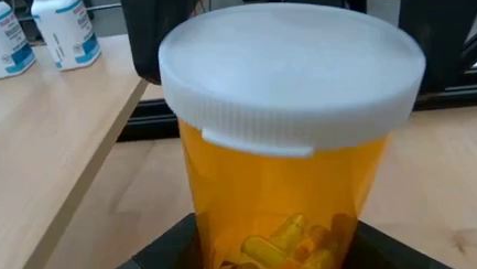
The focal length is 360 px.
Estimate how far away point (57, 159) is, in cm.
23.0
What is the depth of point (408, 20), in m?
0.07
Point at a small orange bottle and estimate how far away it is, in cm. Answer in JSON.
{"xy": [291, 75], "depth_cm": 5.7}
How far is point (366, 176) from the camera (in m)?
0.07
